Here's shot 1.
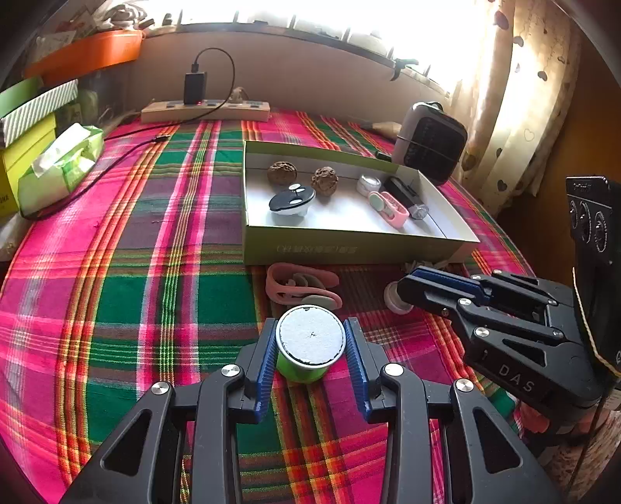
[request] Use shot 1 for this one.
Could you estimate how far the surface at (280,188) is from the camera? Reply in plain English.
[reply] Close to 23 cm.
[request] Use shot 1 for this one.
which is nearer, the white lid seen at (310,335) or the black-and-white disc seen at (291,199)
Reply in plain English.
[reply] That's the white lid.
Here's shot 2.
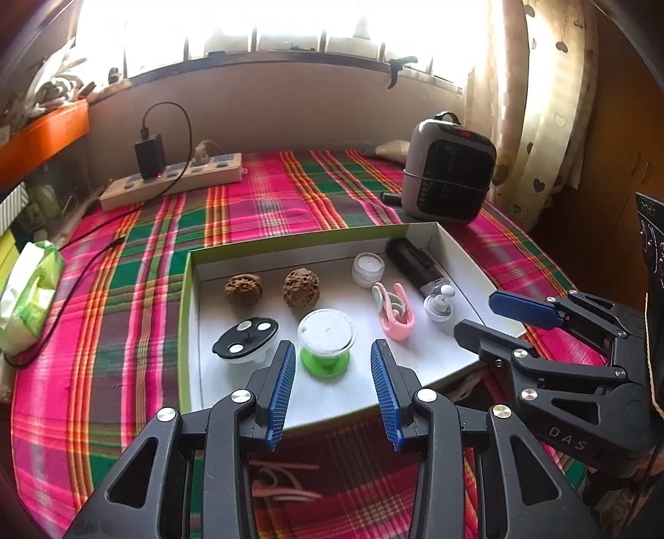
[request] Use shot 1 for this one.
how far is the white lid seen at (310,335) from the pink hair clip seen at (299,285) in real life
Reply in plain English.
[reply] I'd say 5 cm.
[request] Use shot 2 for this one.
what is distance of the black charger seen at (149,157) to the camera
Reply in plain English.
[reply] Estimated at 28 cm.
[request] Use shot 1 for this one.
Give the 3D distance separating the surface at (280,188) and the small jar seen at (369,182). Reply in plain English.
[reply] Just about 10 cm.
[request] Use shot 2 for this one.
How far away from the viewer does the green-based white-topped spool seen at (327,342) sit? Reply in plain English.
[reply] I'd estimate 14 cm.
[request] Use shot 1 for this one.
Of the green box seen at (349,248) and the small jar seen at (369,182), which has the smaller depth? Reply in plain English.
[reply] The green box is closer to the camera.
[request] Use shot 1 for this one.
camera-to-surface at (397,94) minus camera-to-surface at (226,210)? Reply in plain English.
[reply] 33 cm more distance.
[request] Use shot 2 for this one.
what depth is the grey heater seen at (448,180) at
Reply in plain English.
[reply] The camera is 27 cm from the grey heater seen at (448,180).
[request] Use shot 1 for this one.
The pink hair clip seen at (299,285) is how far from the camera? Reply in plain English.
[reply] Approximately 15 cm.
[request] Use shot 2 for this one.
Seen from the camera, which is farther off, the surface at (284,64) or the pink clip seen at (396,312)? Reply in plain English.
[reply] It would be the surface at (284,64).
